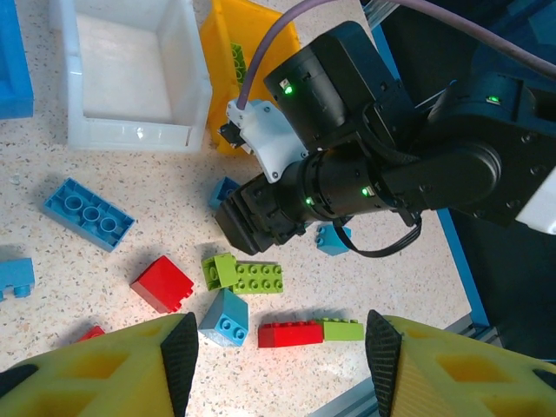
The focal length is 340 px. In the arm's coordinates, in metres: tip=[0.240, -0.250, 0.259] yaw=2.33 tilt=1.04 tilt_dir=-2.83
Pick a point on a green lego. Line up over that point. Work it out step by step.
Green lego: at (248, 274)
Where the gripper would land: (104, 346)
Error right in the picture ≈ 0.126 m
Error up in the picture ≈ 0.075 m
Picture right, in the arm's axes = (cos(yaw), sin(yaw)) = (cos(2.33), sin(2.33)) = (-0.688, 0.725)
Picture up, in the arm's axes = (-sin(yaw), cos(yaw)) = (-0.725, -0.688)
Move = error right * picture right + error up * picture up = 0.126 * (-0.688, 0.725) + 0.075 * (-0.725, -0.688) = (-0.141, 0.040) m
Goal = tip + move = (0.240, -0.250) + (-0.141, 0.040) = (0.099, -0.210) m
Length of the move = sqrt((-0.141)^2 + 0.040^2) = 0.147 m
Lined up already (within 0.02 m)? 0.147 >= 0.02, so no
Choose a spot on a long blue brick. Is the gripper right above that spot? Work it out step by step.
Long blue brick: at (87, 213)
Where the gripper would land: (104, 346)
Error right in the picture ≈ -0.037 m
Error up in the picture ≈ 0.103 m
Picture right, in the arm's axes = (cos(yaw), sin(yaw)) = (cos(2.33), sin(2.33)) = (-0.688, 0.725)
Picture up, in the arm's axes = (-sin(yaw), cos(yaw)) = (-0.725, -0.688)
Move = error right * picture right + error up * picture up = -0.037 * (-0.688, 0.725) + 0.103 * (-0.725, -0.688) = (-0.049, -0.098) m
Goal = tip + move = (0.240, -0.250) + (-0.049, -0.098) = (0.191, -0.348) m
Length of the move = sqrt((-0.049)^2 + (-0.098)^2) = 0.110 m
Lined up (within 0.02 m)? 0.110 >= 0.02, so no
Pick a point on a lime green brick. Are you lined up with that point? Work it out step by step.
Lime green brick: at (343, 329)
Where the gripper would land: (104, 346)
Error right in the picture ≈ 0.243 m
Error up in the picture ≈ 0.024 m
Picture right, in the arm's axes = (cos(yaw), sin(yaw)) = (cos(2.33), sin(2.33)) = (-0.688, 0.725)
Picture up, in the arm's axes = (-sin(yaw), cos(yaw)) = (-0.725, -0.688)
Move = error right * picture right + error up * picture up = 0.243 * (-0.688, 0.725) + 0.024 * (-0.725, -0.688) = (-0.185, 0.160) m
Goal = tip + move = (0.240, -0.250) + (-0.185, 0.160) = (0.055, -0.090) m
Length of the move = sqrt((-0.185)^2 + 0.160^2) = 0.245 m
Lined up (within 0.02 m)? 0.245 >= 0.02, so no
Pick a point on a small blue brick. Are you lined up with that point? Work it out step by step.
Small blue brick: at (224, 317)
Where the gripper would land: (104, 346)
Error right in the picture ≈ 0.088 m
Error up in the picture ≈ 0.026 m
Picture right, in the arm's axes = (cos(yaw), sin(yaw)) = (cos(2.33), sin(2.33)) = (-0.688, 0.725)
Picture up, in the arm's axes = (-sin(yaw), cos(yaw)) = (-0.725, -0.688)
Move = error right * picture right + error up * picture up = 0.088 * (-0.688, 0.725) + 0.026 * (-0.725, -0.688) = (-0.079, 0.046) m
Goal = tip + move = (0.240, -0.250) + (-0.079, 0.046) = (0.161, -0.204) m
Length of the move = sqrt((-0.079)^2 + 0.046^2) = 0.091 m
Lined up (within 0.02 m)? 0.091 >= 0.02, so no
